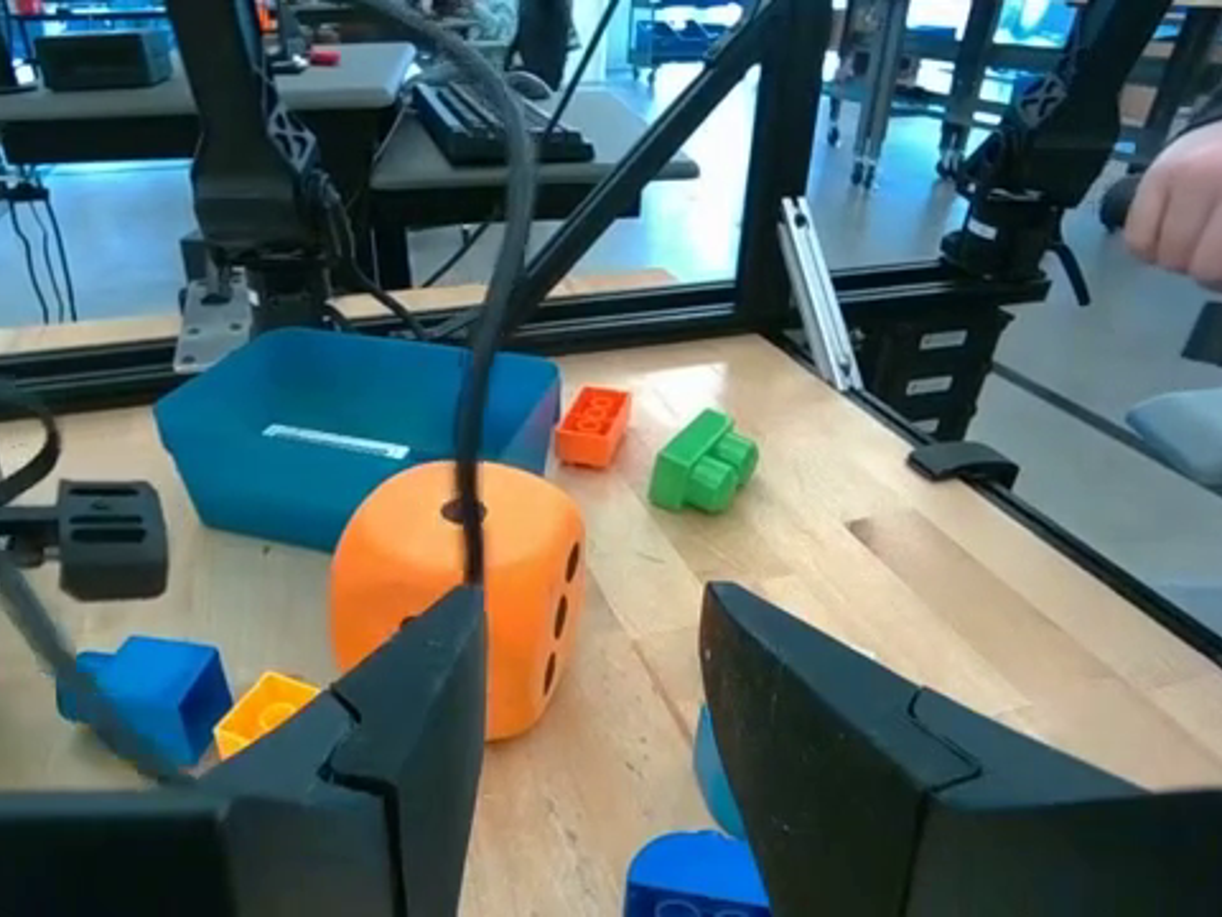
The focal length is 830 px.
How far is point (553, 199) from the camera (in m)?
0.88
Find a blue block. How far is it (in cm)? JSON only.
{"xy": [161, 678], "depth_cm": 30.0}
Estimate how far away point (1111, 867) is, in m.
0.04
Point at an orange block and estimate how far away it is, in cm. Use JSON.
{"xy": [398, 556], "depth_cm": 28.3}
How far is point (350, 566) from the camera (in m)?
0.29
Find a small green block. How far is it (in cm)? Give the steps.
Location: (703, 467)
Endpoints: (671, 441), (730, 500)
Size in pixels = √((730 - 671)² + (500 - 441)²) = 83 px
Physical size ≈ 4.4 cm
Distance = focal length × physical size / size in pixels = 830 × 4.4 / 83 = 44.0 cm
